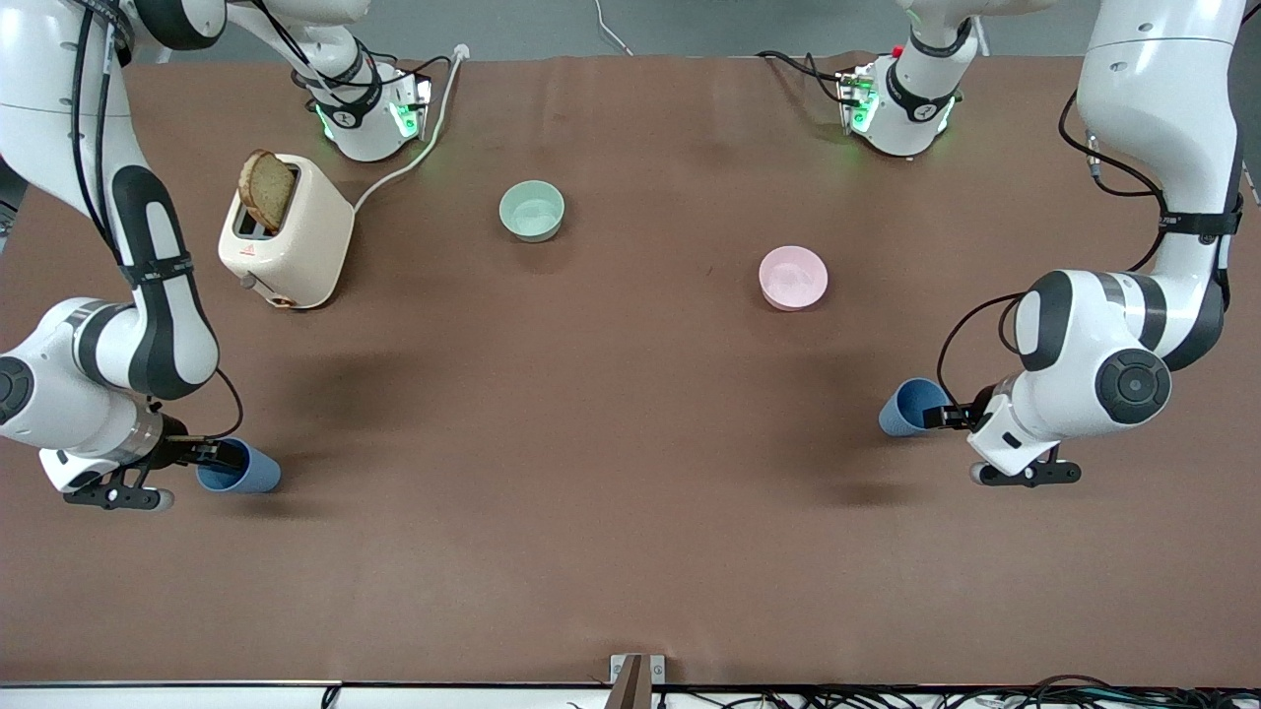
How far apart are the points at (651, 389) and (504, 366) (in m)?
0.262
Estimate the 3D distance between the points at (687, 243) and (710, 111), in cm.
30.3
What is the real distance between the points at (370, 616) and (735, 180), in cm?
99.7
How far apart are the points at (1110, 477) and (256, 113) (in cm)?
173.4
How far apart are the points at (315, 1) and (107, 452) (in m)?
0.666
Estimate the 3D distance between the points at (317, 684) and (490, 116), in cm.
106.5
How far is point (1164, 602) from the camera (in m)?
0.981
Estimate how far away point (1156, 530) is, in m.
1.021
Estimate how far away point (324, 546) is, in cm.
104.0
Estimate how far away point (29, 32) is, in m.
0.592
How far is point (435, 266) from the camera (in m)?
1.218
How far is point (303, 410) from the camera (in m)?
1.124
